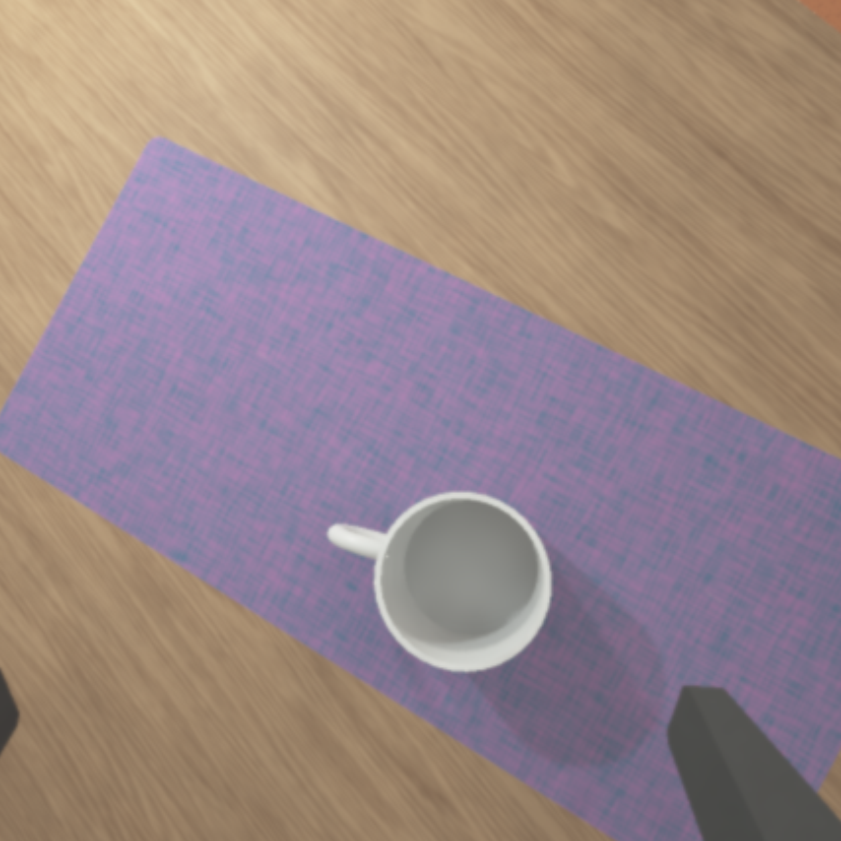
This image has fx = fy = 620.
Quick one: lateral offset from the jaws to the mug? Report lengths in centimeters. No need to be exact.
Right: 4 centimetres.
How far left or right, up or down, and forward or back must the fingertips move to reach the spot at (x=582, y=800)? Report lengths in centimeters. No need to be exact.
Right: 11 centimetres / down: 27 centimetres / forward: 15 centimetres.
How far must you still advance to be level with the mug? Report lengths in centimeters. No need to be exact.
Roughly 22 centimetres.
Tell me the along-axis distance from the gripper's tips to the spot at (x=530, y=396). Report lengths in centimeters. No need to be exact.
Roughly 29 centimetres.
